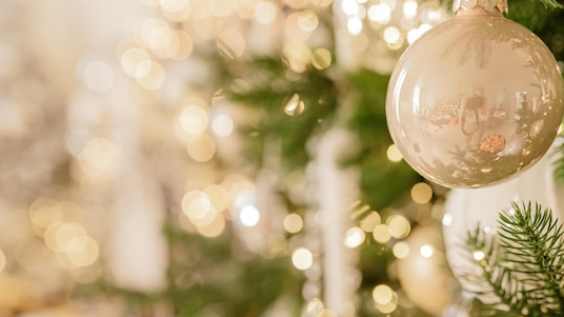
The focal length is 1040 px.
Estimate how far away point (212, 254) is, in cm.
107.0
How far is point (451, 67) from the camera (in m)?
0.48
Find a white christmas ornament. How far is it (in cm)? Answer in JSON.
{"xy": [426, 271], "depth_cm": 75.4}
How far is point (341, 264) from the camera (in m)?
0.85
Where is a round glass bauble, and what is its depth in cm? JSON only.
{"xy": [475, 101], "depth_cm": 47.8}
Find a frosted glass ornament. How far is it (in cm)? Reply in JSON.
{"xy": [546, 193], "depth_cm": 56.8}
